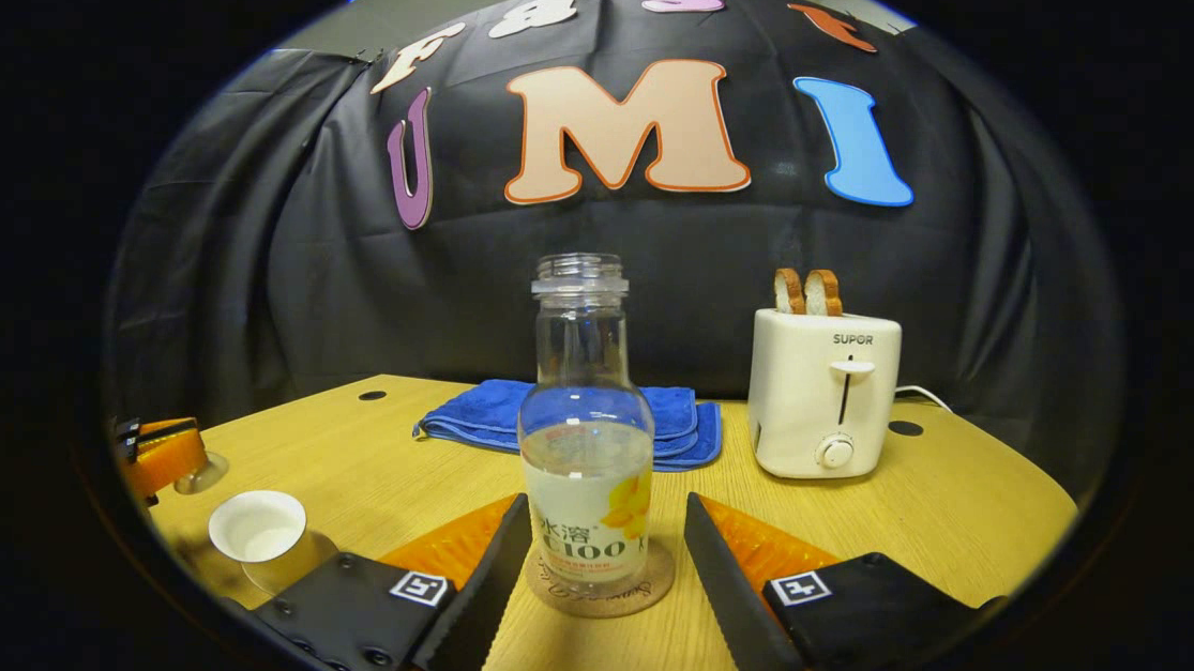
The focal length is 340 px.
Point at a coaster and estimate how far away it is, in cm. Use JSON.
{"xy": [639, 598], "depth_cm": 14.3}
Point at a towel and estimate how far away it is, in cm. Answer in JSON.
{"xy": [478, 416], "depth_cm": 39.4}
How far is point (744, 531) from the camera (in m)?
0.109
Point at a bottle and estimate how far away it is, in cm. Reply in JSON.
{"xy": [587, 429], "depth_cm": 12.1}
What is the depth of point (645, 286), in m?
0.476
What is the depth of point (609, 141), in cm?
42.3
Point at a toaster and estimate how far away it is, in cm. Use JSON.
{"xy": [825, 357], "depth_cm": 23.5}
